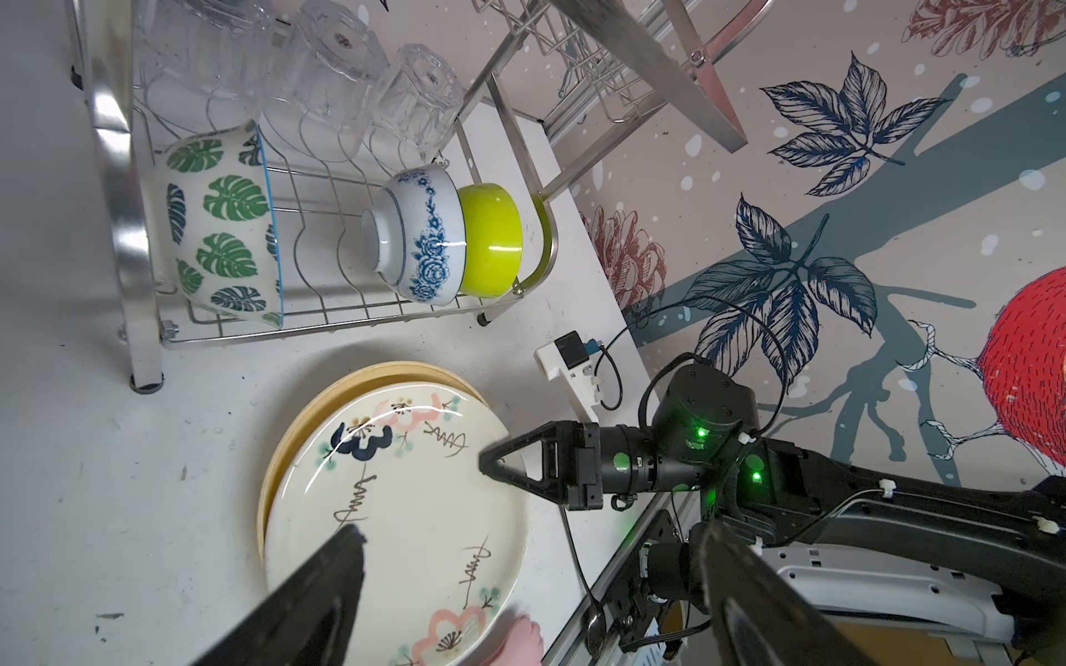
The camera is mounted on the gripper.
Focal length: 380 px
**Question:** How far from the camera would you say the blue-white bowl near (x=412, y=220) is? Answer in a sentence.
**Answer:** The camera sees the blue-white bowl near (x=412, y=220) at a depth of 28.7 cm.

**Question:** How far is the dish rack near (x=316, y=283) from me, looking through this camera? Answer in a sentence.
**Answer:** Judging by eye, the dish rack near (x=316, y=283) is 35.5 cm from the camera.

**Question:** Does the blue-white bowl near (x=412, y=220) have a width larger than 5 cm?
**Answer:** Yes

